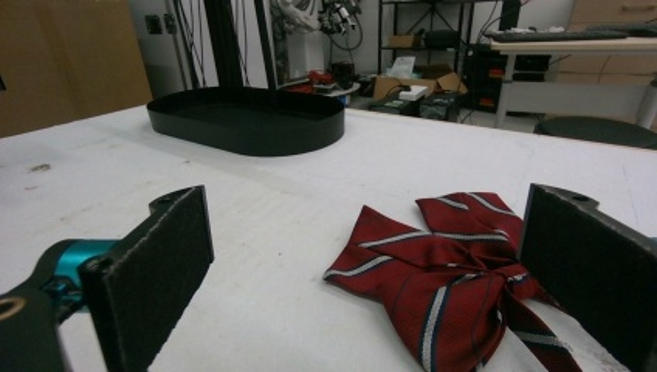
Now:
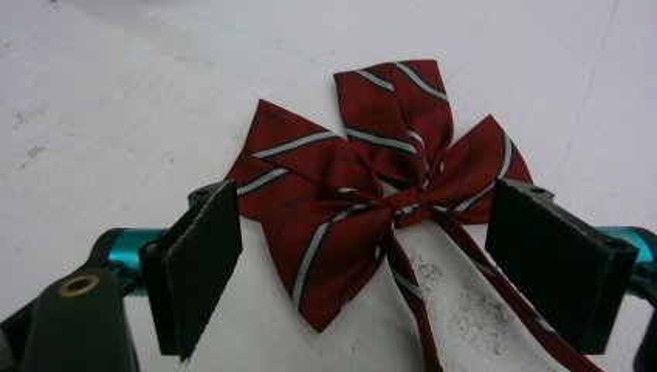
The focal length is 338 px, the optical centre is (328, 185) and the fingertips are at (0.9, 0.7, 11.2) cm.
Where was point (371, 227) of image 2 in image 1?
[488, 289]
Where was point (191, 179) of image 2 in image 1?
[298, 266]
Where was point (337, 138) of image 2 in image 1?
[431, 236]
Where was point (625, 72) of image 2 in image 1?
out of view
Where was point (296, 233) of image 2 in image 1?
[415, 297]
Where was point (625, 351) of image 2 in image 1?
out of view
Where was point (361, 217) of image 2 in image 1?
[477, 282]
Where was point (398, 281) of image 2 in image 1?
[529, 341]
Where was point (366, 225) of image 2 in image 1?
[483, 288]
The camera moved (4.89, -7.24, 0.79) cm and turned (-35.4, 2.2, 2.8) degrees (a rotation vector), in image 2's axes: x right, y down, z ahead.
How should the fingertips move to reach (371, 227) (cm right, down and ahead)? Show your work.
Match in image 1: (488, 289)
Lens distortion: small
With the camera's turn undone = (488, 289) rotated by (35.4, -2.2, -2.8) degrees = (474, 65)
Shift in y = 65 - 227 = -162 px
Pixels from centre = 65 - 185 = -120 px
Depth = (focal length · move down - pixels from centre · move ahead) / shift = (338 · (-7.24) - (-120) · 0.79) / (-162) = (-2447.12 - (-94.8)) / (-162) = -2352.32 / (-162) = 14.5 cm
Right of the camera = (x - centre x) · depth / focal length = (371 - 328) · 14.5 / 338 = 1.8 cm
Down from the camera = (y - centre y) · depth / focal length = (227 - 185) · 14.5 / 338 = 1.8 cm
Offset = (right, down, depth) - fingertips = (1.8, 1.8, 14.5) - (0.9, 0.7, 11.2) = (0.9, 1.1, 3.3) cm
Is that point where the fingertips would close? no
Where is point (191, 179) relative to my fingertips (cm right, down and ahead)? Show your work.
Match in image 1: (298, 266)
Lens distortion: small
With the camera's turn undone = (298, 266) rotated by (35.4, -2.2, -2.8) degrees = (281, 51)
Shift in y = 51 - 179 = -128 px
Pixels from centre = 51 - 185 = -134 px
Depth = (focal length · move down - pixels from centre · move ahead) / shift = (338 · (-7.24) - (-134) · 0.79) / (-128) = (-2447.12 - (-105.86)) / (-128) = -2341.26 / (-128) = 18.3 cm
Right of the camera = (x - centre x) · depth / focal length = (191 - 328) · 18.3 / 338 = -7.4 cm
Down from the camera = (y - centre y) · depth / focal length = (179 - 185) · 18.3 / 338 = -0.3 cm
Offset = (right, down, depth) - fingertips = (-7.4, -0.3, 18.3) - (0.9, 0.7, 11.2) = (-8.3, -1.0, 7.1) cm
Is that point where the fingertips would close? no
